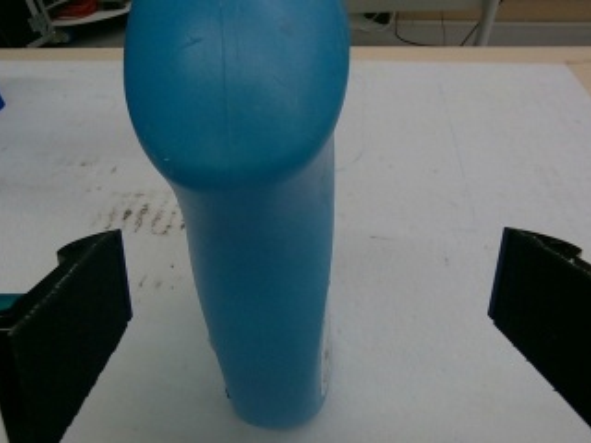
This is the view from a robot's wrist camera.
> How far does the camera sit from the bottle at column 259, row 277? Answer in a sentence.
Measured from the camera, the bottle at column 259, row 277 is 10.4 cm away.
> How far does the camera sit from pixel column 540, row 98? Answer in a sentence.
Measured from the camera, pixel column 540, row 98 is 37.7 cm away.
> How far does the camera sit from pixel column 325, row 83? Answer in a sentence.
Measured from the camera, pixel column 325, row 83 is 7.8 cm away.
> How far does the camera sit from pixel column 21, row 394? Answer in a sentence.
Measured from the camera, pixel column 21, row 394 is 5.7 cm away.
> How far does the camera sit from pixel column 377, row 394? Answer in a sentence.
Measured from the camera, pixel column 377, row 394 is 18.7 cm away.
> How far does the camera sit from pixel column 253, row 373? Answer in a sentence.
Measured from the camera, pixel column 253, row 373 is 13.6 cm away.
